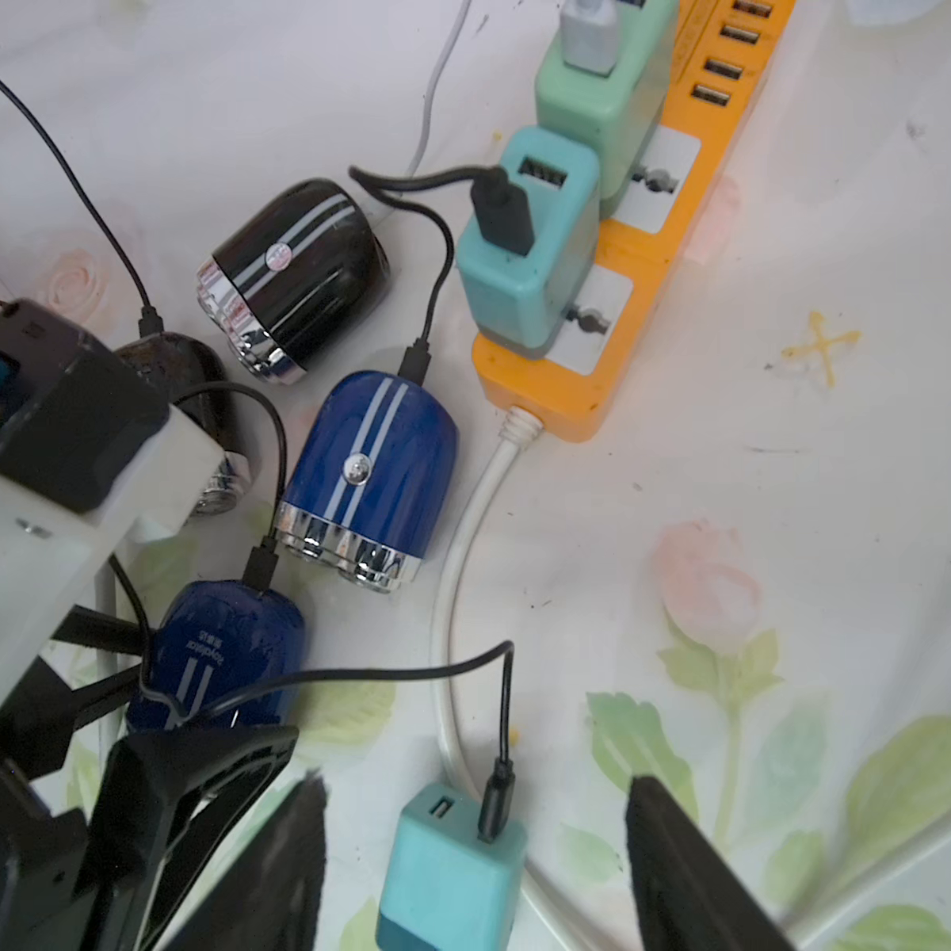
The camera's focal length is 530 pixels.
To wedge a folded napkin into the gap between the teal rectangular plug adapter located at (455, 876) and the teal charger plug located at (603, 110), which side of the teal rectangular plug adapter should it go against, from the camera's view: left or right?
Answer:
right
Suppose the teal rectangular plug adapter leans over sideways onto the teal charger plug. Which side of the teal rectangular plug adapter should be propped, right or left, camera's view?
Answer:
right
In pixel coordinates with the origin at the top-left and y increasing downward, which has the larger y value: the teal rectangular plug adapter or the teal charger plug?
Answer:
the teal rectangular plug adapter
